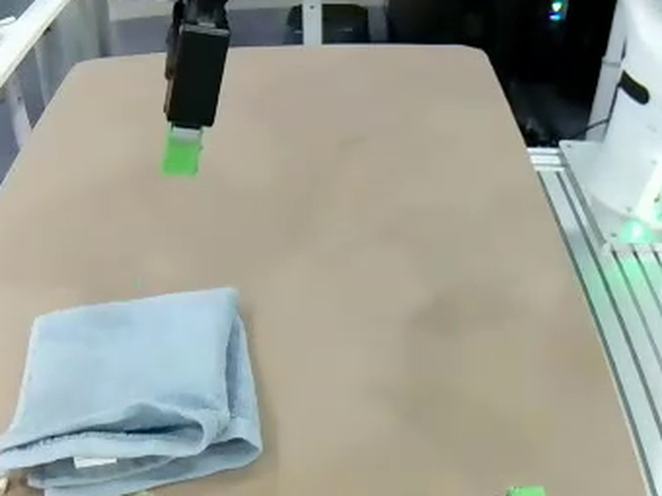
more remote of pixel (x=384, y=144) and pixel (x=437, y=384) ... Pixel (x=384, y=144)
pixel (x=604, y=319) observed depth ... 30.3 inches
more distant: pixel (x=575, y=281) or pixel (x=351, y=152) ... Pixel (x=351, y=152)
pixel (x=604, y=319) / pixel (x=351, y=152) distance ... 13.6 inches
